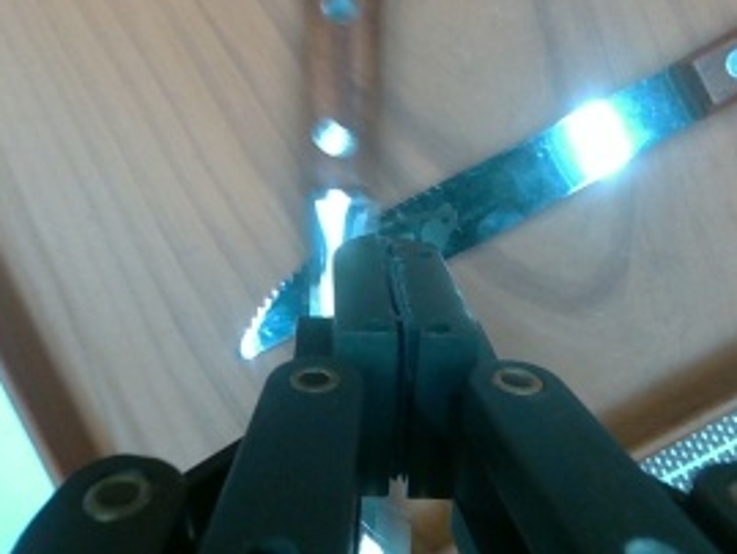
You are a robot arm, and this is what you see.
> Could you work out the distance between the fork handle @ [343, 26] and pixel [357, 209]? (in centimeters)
Roughly 4.0cm in a straight line.
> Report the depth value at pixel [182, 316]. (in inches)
Maybe 5.0in.
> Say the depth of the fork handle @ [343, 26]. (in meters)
The camera is 0.128m from the fork handle @ [343, 26].
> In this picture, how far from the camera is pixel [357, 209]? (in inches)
I'd estimate 5.0in.
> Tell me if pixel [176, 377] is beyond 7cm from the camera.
Yep.
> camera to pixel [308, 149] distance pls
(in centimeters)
Looks like 12.8cm.
